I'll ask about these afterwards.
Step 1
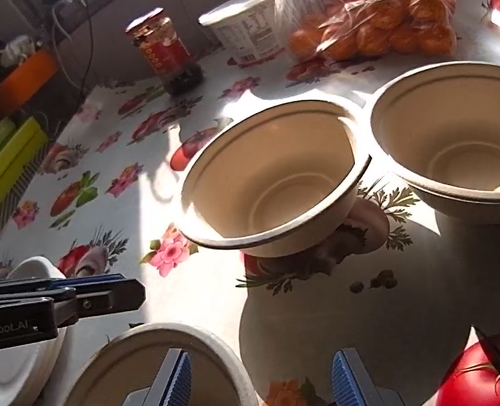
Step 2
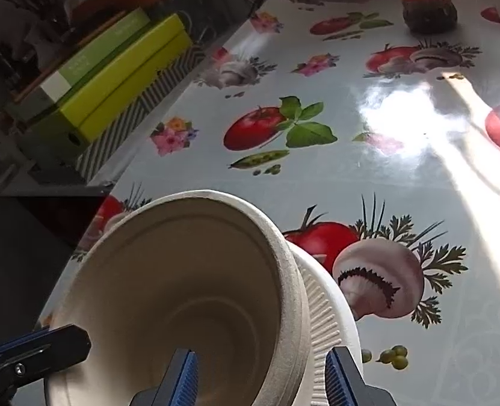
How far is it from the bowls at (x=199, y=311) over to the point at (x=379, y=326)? Just about 3.6 inches.
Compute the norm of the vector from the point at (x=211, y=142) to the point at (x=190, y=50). Around 12.7 inches.
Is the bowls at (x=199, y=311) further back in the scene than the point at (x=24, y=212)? no
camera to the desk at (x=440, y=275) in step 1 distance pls 6.8 inches, roughly.
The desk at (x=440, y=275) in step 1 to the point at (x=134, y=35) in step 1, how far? About 20.0 inches apart.
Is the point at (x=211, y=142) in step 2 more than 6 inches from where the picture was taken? yes
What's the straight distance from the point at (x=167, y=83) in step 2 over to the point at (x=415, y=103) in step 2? Somewhere around 16.7 inches.
